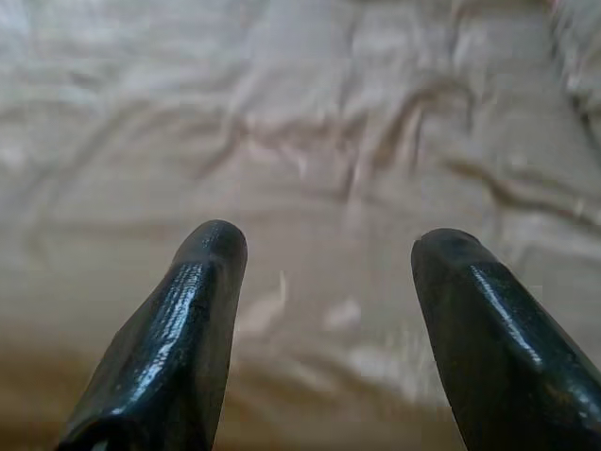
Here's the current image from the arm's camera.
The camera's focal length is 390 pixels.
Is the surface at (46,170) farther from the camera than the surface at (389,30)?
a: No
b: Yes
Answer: a
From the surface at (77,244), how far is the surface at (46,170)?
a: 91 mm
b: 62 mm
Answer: a
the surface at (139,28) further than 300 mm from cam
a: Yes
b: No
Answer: a
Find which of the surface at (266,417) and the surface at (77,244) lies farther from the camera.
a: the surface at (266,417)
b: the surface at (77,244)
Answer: b
